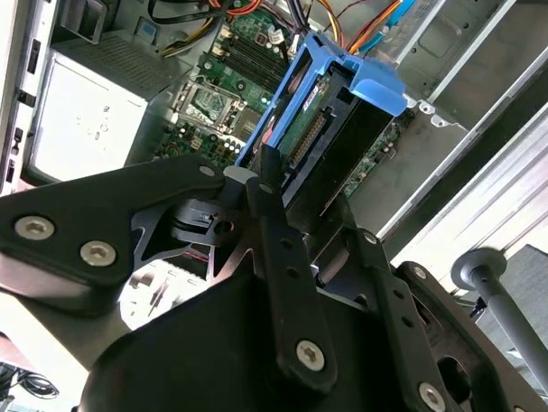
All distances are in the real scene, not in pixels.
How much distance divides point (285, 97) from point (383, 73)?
0.210ft

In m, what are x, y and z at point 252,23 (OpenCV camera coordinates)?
(-0.023, -0.197, 0.381)

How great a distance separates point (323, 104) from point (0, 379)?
8.929ft

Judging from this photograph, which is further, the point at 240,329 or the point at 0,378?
the point at 0,378

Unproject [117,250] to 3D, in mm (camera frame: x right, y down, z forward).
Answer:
(-31, 9, 70)

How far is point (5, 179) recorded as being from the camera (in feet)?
1.060

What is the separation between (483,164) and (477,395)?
24.4 cm

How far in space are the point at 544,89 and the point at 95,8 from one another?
33.2 cm

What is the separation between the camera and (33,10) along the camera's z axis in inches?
9.75

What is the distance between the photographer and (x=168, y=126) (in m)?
0.443

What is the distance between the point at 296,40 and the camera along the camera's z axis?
348 mm

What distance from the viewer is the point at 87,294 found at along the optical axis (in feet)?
0.205

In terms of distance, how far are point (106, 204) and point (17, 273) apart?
23 mm

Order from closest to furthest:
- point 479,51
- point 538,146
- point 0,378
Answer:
point 479,51
point 538,146
point 0,378

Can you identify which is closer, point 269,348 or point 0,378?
point 269,348

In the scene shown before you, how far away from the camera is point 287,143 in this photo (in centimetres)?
14.5

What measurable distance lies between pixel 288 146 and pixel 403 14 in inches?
10.01

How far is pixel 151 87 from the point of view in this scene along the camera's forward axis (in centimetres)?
31.3

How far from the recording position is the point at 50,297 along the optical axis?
6.3 centimetres

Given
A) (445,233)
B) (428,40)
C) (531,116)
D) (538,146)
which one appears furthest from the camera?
(445,233)

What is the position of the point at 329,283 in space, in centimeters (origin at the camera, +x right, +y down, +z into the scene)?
(2.0, 2.7, 12.7)

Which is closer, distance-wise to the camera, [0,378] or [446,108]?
[446,108]

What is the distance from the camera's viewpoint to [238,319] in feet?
0.238
